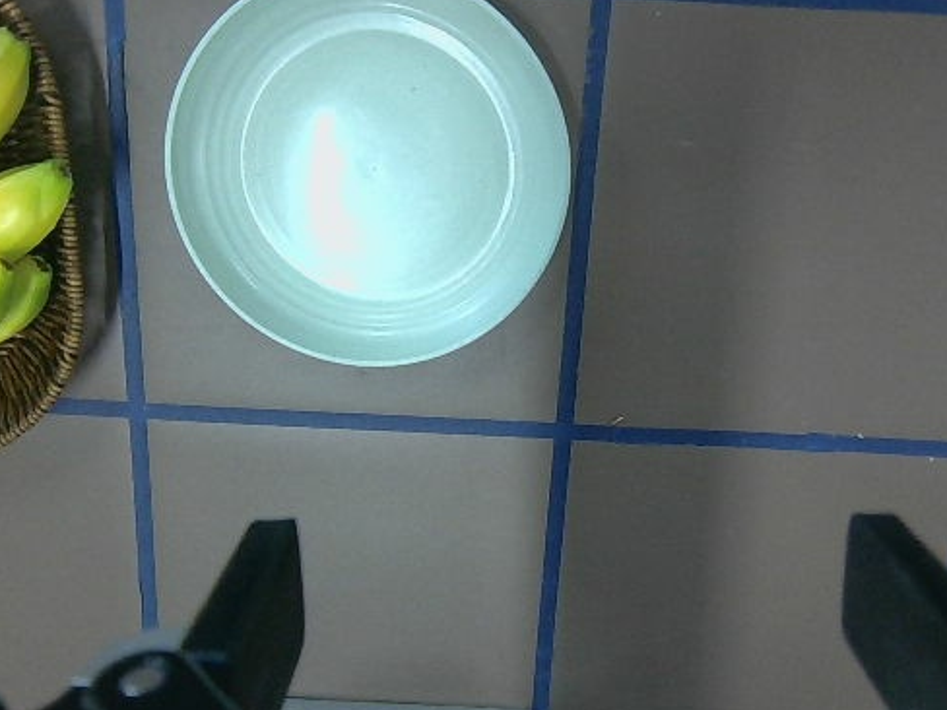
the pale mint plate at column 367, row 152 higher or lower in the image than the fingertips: higher
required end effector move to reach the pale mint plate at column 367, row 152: 88 mm left, 57 mm up, 317 mm forward
